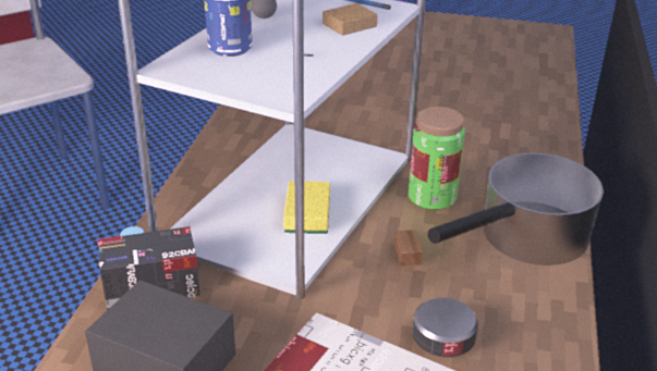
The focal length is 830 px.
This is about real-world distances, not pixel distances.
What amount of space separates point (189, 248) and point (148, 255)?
0.178 ft

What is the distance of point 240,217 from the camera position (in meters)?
1.303

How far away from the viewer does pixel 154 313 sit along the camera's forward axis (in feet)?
3.360

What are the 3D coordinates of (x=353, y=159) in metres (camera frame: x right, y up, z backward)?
(0.044, 0.046, -1.452)

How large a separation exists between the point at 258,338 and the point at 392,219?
0.336 meters

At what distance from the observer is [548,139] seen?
60.63 inches

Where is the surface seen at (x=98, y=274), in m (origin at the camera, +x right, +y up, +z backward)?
(-0.680, -0.265, -2.466)

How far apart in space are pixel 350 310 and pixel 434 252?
0.604 ft

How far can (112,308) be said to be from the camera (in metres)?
1.032

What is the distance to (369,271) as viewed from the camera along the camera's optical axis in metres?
1.212

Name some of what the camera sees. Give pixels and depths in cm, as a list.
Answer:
- pot (536, 193): 135.0 cm
- ball (264, 4): 122.9 cm
- box (350, 19): 120.7 cm
- jar (436, 158): 128.4 cm

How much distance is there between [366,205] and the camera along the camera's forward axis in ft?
4.381

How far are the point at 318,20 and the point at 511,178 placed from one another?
0.399 m

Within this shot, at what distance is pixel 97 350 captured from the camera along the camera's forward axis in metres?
1.008

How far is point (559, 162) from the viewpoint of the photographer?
1309 millimetres
